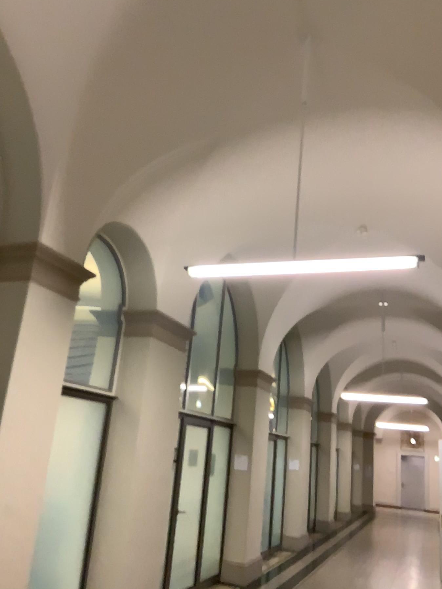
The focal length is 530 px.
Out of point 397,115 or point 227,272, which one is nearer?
point 227,272

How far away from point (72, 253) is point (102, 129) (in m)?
0.94

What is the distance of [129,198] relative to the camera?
15.2ft

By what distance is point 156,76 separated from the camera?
387cm

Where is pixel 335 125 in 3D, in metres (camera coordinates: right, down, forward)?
(1.04, -1.53, 4.78)

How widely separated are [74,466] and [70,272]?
184 centimetres

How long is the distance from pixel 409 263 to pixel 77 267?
2362 mm

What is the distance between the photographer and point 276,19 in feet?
12.1

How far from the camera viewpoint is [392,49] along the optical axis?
3777 mm

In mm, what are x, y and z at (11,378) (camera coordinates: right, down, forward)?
(-1378, 551, 3453)

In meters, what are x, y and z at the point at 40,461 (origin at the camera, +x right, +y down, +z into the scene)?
(-1.21, 1.13, 3.54)

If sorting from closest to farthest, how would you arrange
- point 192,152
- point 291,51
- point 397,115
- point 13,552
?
1. point 13,552
2. point 291,51
3. point 397,115
4. point 192,152

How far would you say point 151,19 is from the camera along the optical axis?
3.50m

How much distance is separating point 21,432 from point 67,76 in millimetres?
2405

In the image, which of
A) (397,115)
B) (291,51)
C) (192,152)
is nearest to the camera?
(291,51)

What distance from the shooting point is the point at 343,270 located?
11.0 feet

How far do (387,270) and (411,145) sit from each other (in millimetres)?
1878

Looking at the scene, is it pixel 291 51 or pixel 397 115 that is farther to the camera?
pixel 397 115

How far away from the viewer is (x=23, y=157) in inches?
145

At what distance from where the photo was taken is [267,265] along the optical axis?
351 cm

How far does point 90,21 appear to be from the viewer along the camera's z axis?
133 inches

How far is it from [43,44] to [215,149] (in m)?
1.82

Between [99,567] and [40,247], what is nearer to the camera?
[40,247]
